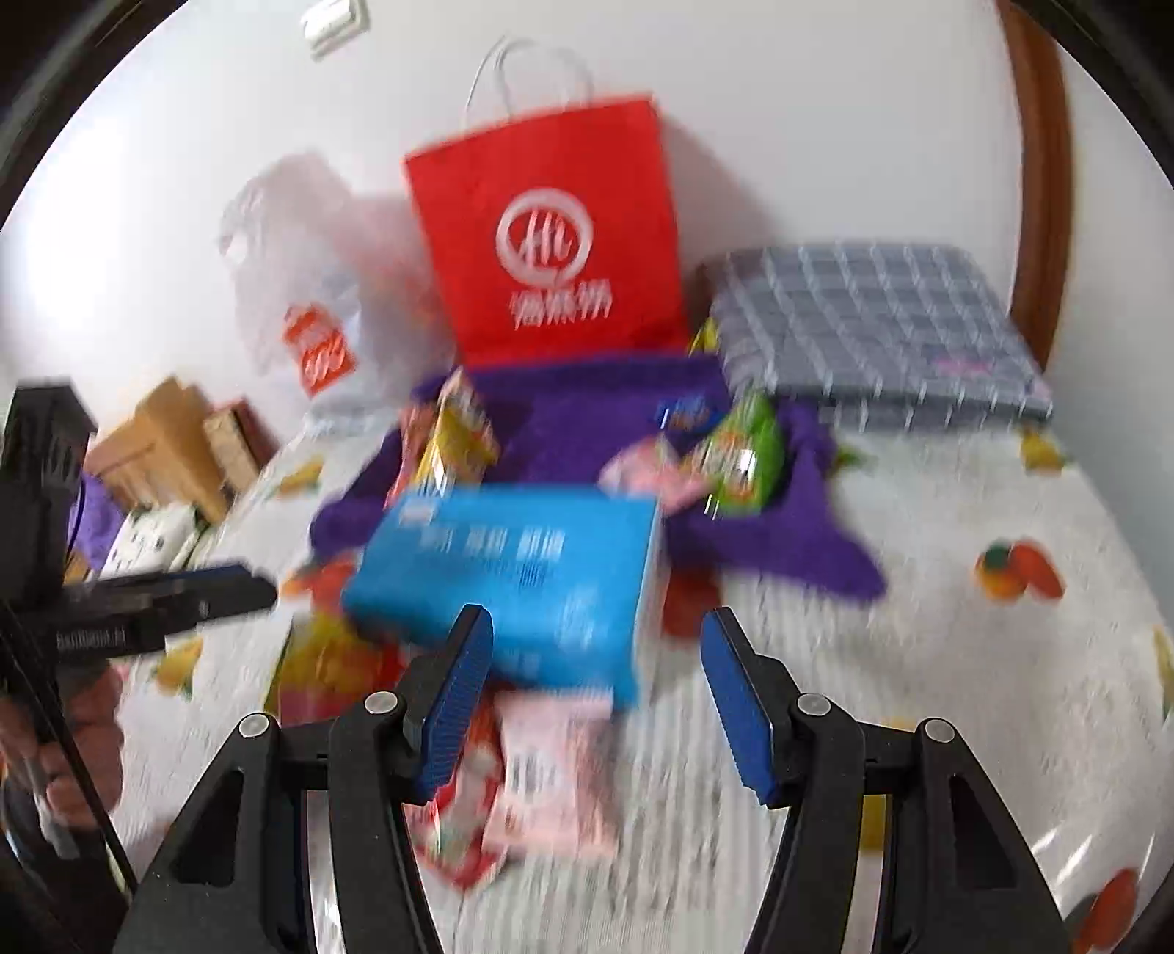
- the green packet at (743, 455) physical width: 0.066 m
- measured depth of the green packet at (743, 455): 0.263 m
